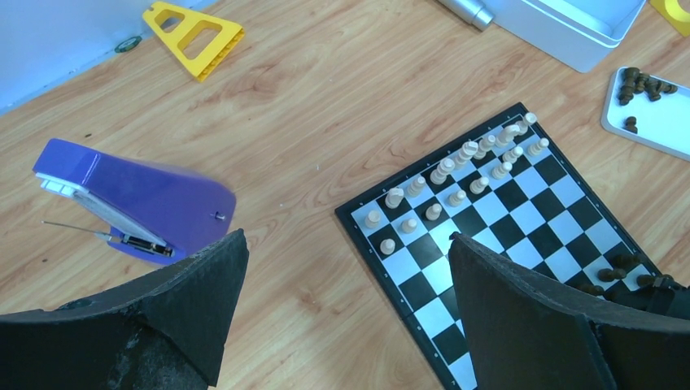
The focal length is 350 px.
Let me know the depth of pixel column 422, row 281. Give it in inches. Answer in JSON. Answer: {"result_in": 15.2}
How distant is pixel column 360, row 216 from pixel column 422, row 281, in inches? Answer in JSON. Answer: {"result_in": 3.9}
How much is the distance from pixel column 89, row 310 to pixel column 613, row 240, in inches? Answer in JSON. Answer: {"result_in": 19.4}
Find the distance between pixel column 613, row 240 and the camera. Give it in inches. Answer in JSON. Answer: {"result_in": 16.0}
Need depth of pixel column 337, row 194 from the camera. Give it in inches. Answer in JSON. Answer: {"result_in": 16.8}
